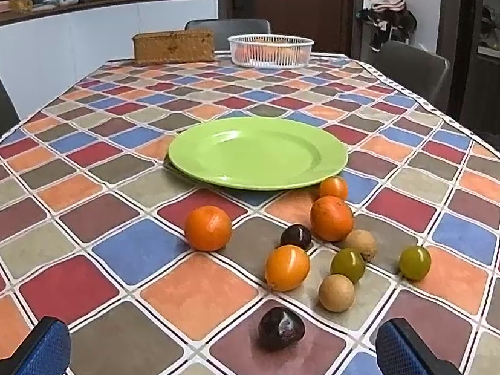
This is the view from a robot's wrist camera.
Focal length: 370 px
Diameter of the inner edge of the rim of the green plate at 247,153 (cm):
19 cm
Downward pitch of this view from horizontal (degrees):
29°
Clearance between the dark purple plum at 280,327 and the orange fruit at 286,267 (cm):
3 cm
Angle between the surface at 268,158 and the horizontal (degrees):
1°
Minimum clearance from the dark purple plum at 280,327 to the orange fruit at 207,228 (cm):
9 cm
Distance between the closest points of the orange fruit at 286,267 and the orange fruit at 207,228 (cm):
5 cm
